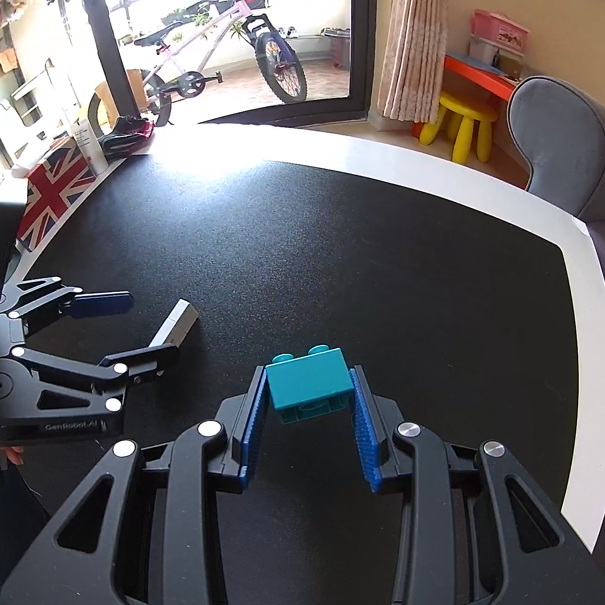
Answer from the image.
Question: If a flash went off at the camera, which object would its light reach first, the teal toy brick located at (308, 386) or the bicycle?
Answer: the teal toy brick

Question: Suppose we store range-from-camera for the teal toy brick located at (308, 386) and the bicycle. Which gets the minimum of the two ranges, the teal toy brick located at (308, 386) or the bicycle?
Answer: the teal toy brick

